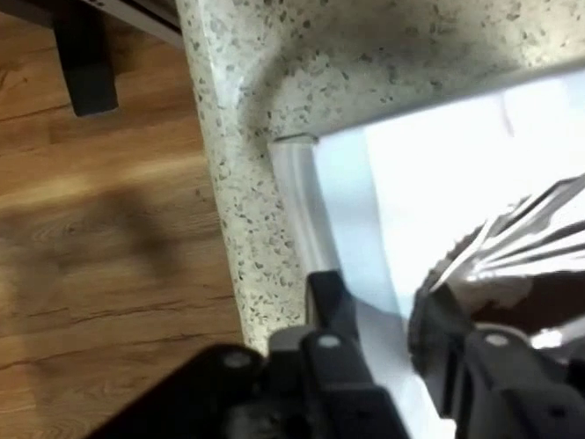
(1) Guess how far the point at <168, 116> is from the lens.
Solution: That's 46.5 in.
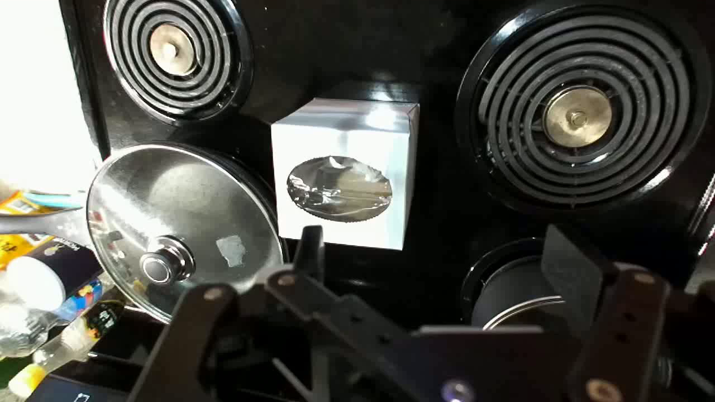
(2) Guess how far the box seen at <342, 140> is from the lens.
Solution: That's 13.6 in.
